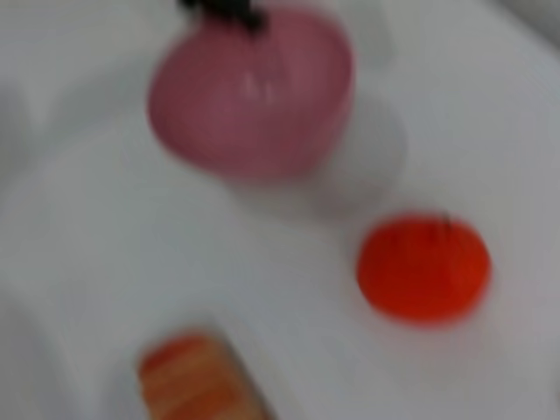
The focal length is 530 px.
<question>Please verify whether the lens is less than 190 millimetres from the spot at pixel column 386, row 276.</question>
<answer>No</answer>
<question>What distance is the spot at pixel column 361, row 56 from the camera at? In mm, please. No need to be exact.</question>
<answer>467</answer>
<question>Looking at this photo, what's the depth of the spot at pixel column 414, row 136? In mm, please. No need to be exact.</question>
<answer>417</answer>
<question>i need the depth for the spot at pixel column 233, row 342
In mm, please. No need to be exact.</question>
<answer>367</answer>
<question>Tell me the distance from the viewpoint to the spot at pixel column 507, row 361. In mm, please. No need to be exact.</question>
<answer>333</answer>
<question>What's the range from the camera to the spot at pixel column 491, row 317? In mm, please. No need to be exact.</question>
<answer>346</answer>
